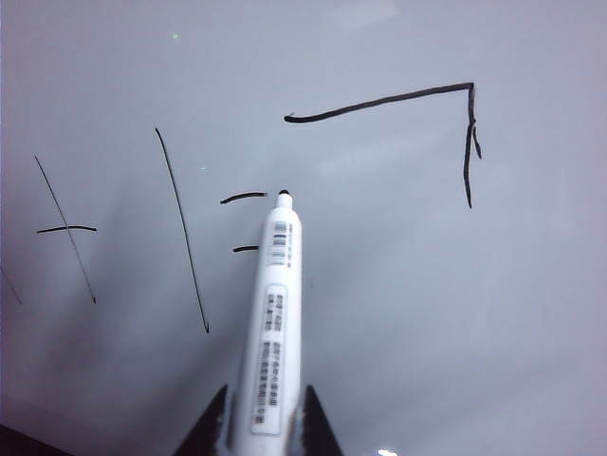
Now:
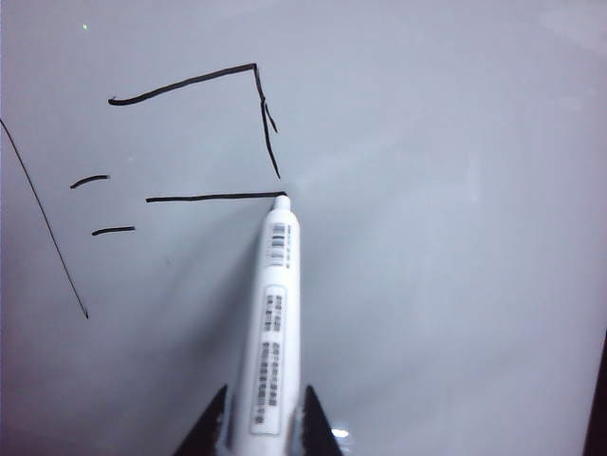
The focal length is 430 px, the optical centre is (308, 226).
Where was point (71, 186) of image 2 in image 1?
[222, 201]
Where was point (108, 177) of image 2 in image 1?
[265, 194]
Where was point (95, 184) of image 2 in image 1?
[248, 201]
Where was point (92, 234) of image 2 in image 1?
[233, 250]
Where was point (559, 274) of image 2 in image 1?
out of view
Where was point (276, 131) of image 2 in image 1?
[479, 157]
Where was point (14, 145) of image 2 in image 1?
[167, 157]
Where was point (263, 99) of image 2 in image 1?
[472, 122]
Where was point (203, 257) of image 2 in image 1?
[355, 284]
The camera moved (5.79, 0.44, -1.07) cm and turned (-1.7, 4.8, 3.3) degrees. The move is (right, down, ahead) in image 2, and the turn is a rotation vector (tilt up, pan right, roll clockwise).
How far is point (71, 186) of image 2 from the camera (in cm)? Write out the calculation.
Match in image 1: (222, 201)
Lens distortion: small
Without the rotation = (222, 201) rotated by (1.7, -4.8, -3.3) degrees = (182, 194)
Shift in x = 182 − 71 = 111 px
Pixels from centre = 182 − 308 = -126 px
Depth = (focal length × move right − pixels from centre × move ahead) / shift = (430 × 5.79 − (-126) × (-1.07)) / 111 = (2489.7 − 134.82) / 111 = 2354.88 / 111 = 21.2 cm
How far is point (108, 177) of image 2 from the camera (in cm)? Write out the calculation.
Match in image 1: (265, 194)
Lens distortion: small
Without the rotation = (265, 194) rotated by (1.7, -4.8, -3.3) degrees = (226, 184)
Shift in x = 226 − 108 = 118 px
Pixels from centre = 226 − 308 = -82 px
Depth = (focal length × move right − pixels from centre × move ahead) / shift = (430 × 5.79 − (-82) × (-1.07)) / 118 = (2489.7 − 87.74) / 118 = 2401.96 / 118 = 20.4 cm
